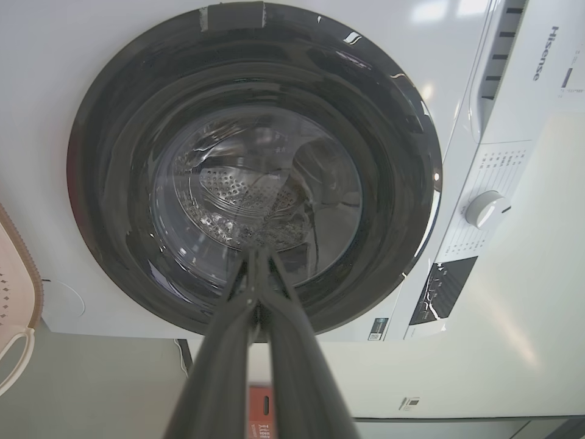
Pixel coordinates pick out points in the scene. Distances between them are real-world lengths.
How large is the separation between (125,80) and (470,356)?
0.97 meters

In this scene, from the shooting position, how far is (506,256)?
1.914 feet

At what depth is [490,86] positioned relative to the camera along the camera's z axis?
394 millimetres

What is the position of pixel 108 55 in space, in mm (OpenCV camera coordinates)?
(-217, -195, 337)

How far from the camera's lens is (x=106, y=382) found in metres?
0.83

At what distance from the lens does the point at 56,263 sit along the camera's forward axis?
488mm

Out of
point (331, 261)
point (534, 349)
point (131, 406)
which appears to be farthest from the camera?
point (131, 406)

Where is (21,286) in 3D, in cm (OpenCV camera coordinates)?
(-41.9, 10.3, 41.1)

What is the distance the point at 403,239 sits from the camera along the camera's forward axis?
0.43 metres

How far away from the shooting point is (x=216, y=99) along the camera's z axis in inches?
14.38

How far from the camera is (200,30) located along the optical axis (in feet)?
1.01

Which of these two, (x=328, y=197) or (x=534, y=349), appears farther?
(x=534, y=349)

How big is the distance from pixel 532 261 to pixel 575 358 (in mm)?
482

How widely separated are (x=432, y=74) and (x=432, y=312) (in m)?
0.43

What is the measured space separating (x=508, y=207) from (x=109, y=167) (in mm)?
571

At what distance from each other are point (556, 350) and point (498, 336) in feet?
0.65

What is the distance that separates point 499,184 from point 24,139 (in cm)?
68.5

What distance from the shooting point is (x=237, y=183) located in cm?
46.0

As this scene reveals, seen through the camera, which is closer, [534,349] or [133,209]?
[133,209]

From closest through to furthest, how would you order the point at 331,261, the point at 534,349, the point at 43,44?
the point at 43,44, the point at 331,261, the point at 534,349

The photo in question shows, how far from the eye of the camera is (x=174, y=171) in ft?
1.40

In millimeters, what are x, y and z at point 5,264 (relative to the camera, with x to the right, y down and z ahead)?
(-429, 66, 396)

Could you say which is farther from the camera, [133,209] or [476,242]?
[476,242]
